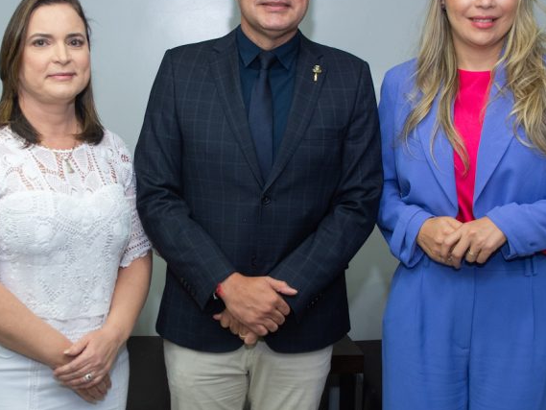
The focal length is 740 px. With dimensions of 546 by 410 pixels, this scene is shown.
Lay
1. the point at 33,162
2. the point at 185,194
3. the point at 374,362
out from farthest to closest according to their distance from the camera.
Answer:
1. the point at 374,362
2. the point at 185,194
3. the point at 33,162

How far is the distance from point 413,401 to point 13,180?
1000 mm

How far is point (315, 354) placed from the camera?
1.93m

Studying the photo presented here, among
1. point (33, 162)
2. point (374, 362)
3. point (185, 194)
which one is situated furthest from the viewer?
point (374, 362)

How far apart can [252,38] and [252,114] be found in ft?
0.67

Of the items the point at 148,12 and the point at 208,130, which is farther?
the point at 148,12

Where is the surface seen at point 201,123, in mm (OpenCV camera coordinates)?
(-179, -203, 1828)

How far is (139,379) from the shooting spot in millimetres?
2627

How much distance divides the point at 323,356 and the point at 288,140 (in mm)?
579

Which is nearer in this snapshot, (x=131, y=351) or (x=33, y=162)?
(x=33, y=162)

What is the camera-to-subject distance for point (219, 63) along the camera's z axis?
1895mm

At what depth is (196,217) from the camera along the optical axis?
1.86 m

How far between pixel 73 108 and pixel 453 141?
89 centimetres

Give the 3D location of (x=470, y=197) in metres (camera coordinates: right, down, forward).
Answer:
(0.46, -0.02, 1.72)

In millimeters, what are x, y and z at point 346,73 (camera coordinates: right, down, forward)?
(192, -342, 1917)

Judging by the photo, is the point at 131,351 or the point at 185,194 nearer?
the point at 185,194

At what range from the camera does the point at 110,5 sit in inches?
114

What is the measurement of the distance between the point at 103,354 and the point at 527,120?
1.08 metres

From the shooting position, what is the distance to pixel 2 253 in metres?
1.58

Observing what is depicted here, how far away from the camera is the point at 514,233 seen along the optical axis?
1.59 meters

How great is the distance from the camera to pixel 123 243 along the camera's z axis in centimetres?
173

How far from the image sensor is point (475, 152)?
170 cm

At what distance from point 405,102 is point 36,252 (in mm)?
924
